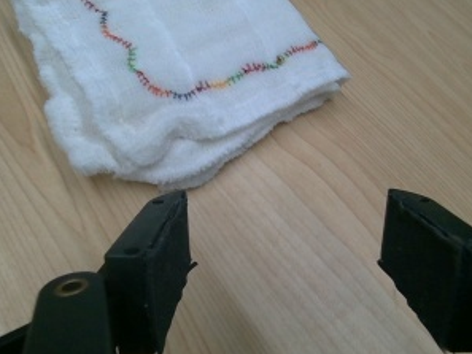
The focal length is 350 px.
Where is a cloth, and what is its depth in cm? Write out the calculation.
Location: (177, 75)
Edge pixels: (50, 93), (331, 93)
Apparent span = 331 - 50 = 281 px
Real span: about 15.0 cm
Depth = focal length * real span / apparent span = 350 * 15.0 / 281 = 18.7 cm
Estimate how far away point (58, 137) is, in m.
0.15
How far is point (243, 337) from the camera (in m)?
0.14
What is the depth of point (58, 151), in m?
0.16
